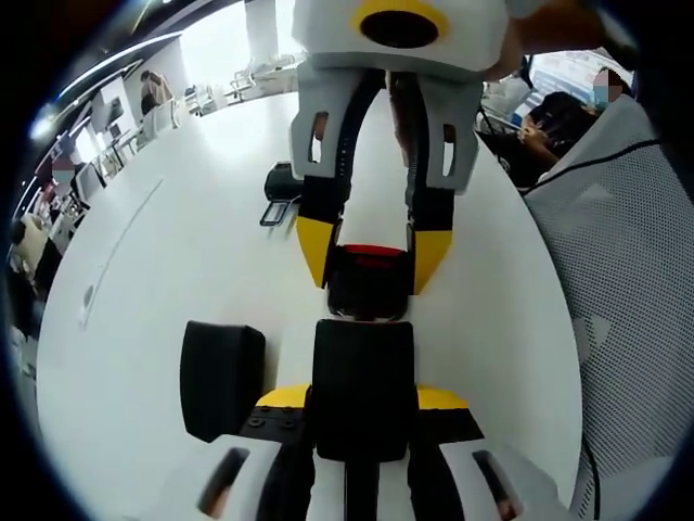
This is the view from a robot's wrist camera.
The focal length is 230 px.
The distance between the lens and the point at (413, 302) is 14.9 cm.
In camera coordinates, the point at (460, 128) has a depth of 8.9 cm.
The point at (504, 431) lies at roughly 9.9 cm from the camera.
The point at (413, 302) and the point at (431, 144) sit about 9.8 cm from each other.
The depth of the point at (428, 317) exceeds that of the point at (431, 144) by 4.7 cm.
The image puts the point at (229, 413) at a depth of 8.9 cm.
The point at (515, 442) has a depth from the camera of 9.3 cm.
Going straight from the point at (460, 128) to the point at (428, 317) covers 11.4 cm.
